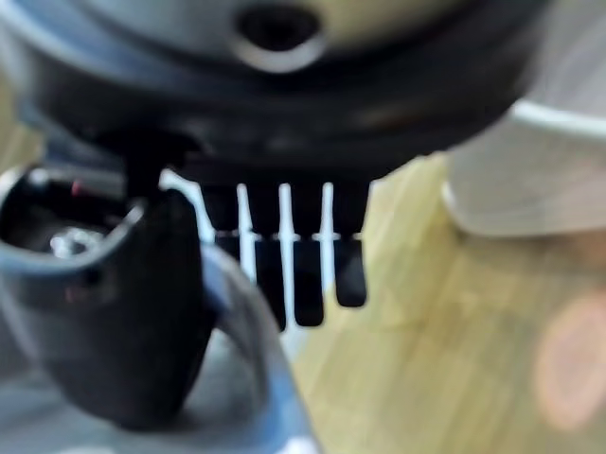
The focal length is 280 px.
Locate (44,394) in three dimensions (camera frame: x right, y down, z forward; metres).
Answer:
(-0.075, 0.046, 0.082)

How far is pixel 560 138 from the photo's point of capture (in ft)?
0.280

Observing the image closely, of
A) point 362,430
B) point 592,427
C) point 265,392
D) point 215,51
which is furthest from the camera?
point 362,430

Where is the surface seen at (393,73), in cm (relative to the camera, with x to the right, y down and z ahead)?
(1.5, -2.7, 4.6)

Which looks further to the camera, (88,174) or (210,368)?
(210,368)

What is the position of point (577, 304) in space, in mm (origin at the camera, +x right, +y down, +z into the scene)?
(121, 29, 124)

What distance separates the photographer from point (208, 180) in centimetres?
7.8

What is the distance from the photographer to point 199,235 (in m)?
0.078

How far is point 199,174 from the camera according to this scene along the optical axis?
0.075 metres

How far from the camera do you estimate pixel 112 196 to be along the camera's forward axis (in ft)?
0.206

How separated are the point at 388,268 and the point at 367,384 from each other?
97 mm

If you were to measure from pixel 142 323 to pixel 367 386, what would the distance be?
0.218 meters

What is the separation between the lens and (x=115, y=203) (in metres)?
0.063

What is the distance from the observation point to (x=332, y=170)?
0.073m

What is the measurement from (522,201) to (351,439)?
216mm

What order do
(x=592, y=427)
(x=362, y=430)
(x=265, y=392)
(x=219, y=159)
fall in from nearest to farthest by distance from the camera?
(x=219, y=159), (x=265, y=392), (x=592, y=427), (x=362, y=430)

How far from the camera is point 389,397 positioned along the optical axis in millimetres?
218

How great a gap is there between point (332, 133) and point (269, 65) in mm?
16

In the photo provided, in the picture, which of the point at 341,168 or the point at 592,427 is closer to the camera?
the point at 341,168

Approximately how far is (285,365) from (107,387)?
0.045 metres

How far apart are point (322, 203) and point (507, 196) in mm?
86

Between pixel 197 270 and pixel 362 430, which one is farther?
pixel 362 430

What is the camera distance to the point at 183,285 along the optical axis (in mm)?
73
